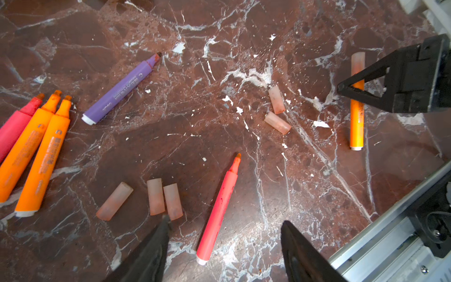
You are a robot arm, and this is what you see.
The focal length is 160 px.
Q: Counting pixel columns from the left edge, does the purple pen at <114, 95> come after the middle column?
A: no
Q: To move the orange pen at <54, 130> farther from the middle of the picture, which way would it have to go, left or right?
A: left
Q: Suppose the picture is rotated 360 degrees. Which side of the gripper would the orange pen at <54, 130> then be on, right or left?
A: left
